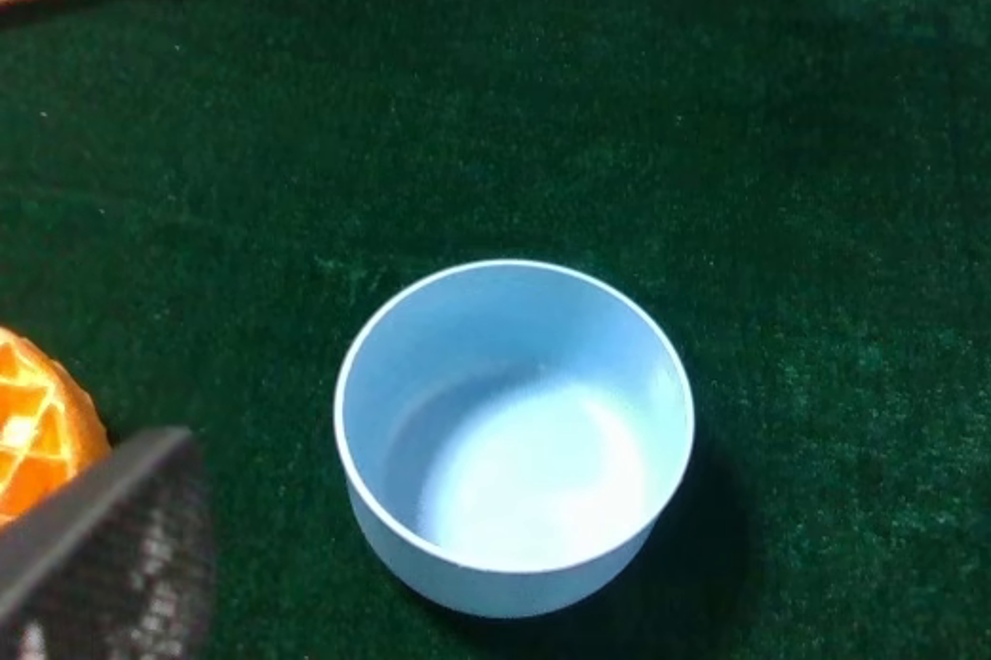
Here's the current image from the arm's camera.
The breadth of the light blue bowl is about 0.11 m.
